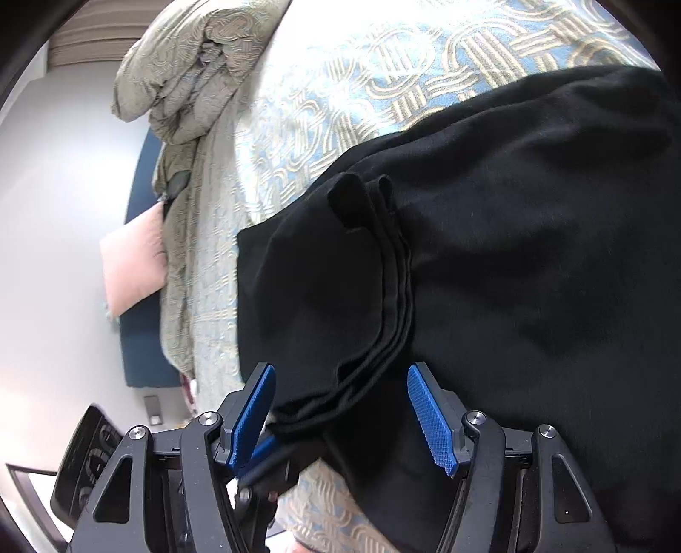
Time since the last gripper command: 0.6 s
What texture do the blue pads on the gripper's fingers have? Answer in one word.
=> Ridged
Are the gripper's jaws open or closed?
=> Open
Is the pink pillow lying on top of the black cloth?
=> No, the pink pillow is off in the background, away from the black cloth.
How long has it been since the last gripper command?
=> 0.6 s
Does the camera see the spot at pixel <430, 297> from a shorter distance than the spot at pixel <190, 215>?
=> yes
